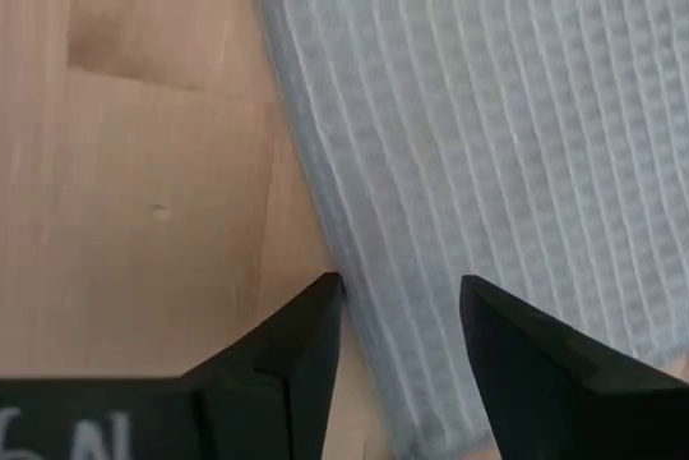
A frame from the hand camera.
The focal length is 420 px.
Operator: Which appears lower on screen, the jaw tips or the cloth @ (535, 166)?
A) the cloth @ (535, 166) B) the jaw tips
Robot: B) the jaw tips
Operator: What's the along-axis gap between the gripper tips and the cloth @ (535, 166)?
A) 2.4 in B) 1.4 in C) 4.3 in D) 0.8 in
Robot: D) 0.8 in
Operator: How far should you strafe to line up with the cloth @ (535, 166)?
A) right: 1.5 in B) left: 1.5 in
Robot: A) right: 1.5 in
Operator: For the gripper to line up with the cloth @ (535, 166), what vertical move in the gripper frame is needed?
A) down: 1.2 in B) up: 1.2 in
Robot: B) up: 1.2 in
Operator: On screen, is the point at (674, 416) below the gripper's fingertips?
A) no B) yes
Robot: B) yes
